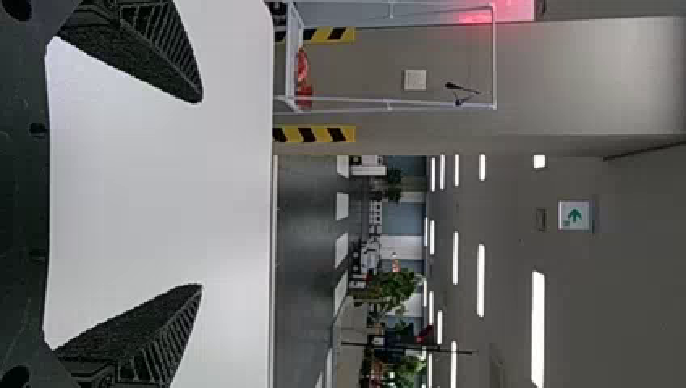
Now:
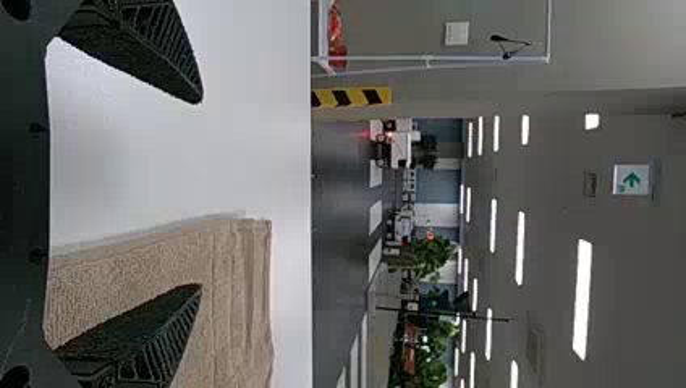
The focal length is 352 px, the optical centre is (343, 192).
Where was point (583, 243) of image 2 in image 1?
[536, 275]
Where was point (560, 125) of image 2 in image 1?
[513, 163]
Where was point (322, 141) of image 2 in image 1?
[290, 174]
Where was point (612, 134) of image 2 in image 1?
[557, 174]
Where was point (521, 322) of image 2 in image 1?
[484, 354]
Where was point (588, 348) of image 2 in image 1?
[545, 379]
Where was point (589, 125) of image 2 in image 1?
[537, 164]
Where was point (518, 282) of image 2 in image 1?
[480, 313]
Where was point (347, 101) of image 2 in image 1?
[312, 137]
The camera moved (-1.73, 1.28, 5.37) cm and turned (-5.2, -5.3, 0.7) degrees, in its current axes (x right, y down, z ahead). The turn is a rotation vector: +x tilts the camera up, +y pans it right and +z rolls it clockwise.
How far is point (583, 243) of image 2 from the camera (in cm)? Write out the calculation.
In image 1: (536, 275)
Lens distortion: small
Without the rotation = (536, 275) rotated by (5.2, 5.3, -0.7) degrees = (578, 243)
Parallax in x = 578 − 583 = -5 px, too small to triangulate
Estimated depth ≈ 364.7 cm
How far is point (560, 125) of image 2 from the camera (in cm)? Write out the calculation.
In image 1: (513, 163)
Lens distortion: small
Without the rotation = (513, 163) rotated by (5.2, 5.3, -0.7) degrees = (557, 126)
Parallax in x = 557 − 560 = -3 px, too small to triangulate
Estimated depth ≈ 445.9 cm
